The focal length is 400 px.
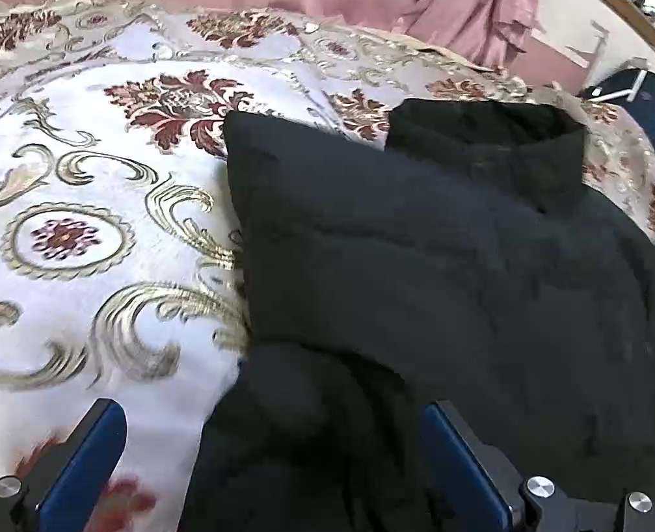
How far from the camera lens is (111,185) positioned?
0.230 m

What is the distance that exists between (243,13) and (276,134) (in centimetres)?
52.6

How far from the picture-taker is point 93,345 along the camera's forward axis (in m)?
0.156

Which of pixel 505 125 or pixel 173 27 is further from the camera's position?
pixel 173 27

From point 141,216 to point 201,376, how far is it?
108mm

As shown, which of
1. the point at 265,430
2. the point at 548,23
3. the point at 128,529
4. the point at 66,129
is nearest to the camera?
the point at 128,529

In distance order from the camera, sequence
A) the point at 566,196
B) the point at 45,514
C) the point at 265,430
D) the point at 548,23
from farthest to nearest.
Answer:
the point at 548,23 → the point at 566,196 → the point at 265,430 → the point at 45,514

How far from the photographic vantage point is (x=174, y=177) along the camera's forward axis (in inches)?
10.13

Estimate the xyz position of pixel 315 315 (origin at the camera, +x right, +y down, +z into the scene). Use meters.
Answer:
(-0.006, 0.023, 0.188)

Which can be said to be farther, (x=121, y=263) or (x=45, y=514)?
(x=121, y=263)

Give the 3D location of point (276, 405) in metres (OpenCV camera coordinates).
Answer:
(-0.021, 0.059, 0.162)

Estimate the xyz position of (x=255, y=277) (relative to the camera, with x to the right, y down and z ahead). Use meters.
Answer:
(-0.038, 0.006, 0.213)

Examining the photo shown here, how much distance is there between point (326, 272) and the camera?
202mm

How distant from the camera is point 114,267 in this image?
18.8 centimetres

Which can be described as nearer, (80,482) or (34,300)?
(80,482)

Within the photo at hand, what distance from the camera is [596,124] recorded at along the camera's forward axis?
89.6 cm

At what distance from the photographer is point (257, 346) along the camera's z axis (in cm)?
18.9

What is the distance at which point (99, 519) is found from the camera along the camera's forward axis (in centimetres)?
11.5

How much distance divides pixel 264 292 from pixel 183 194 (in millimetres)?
97

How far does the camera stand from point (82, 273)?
178mm

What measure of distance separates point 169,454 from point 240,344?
0.225 ft

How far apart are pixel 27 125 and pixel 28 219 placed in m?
0.120

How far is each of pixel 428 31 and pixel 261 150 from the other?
2.923 ft
